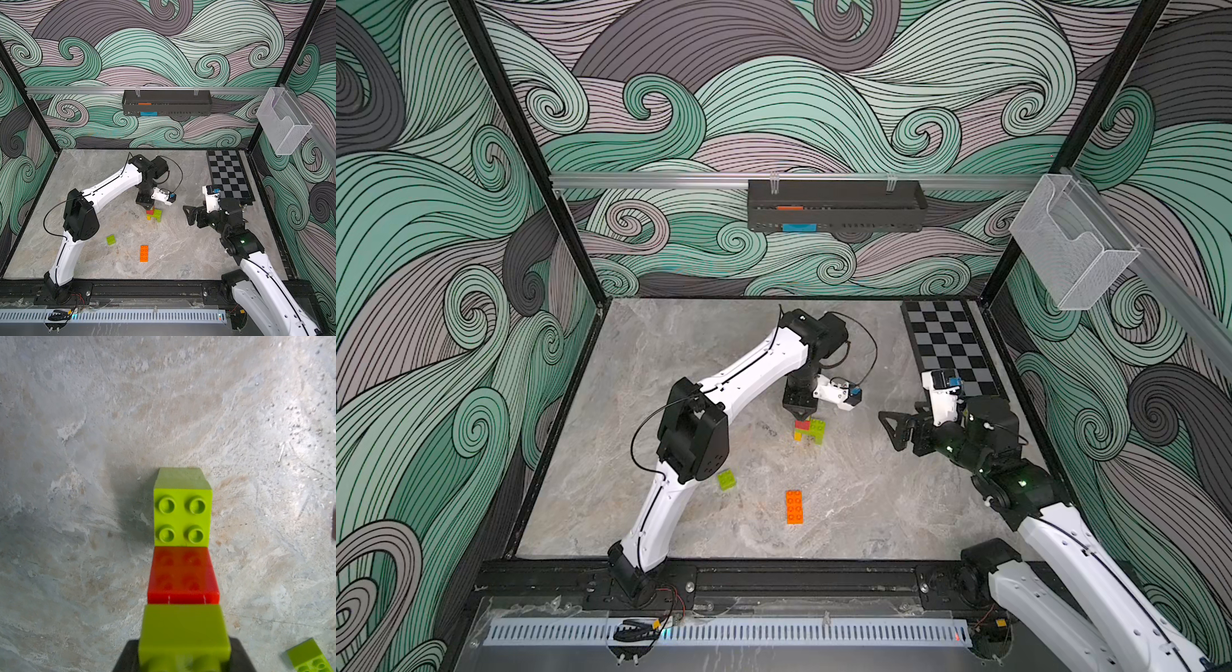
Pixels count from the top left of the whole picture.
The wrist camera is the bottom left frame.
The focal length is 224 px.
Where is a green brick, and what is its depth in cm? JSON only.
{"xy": [182, 630], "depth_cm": 8.2}
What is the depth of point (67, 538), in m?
0.19
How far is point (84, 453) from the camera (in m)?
0.16
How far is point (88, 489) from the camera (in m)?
0.17
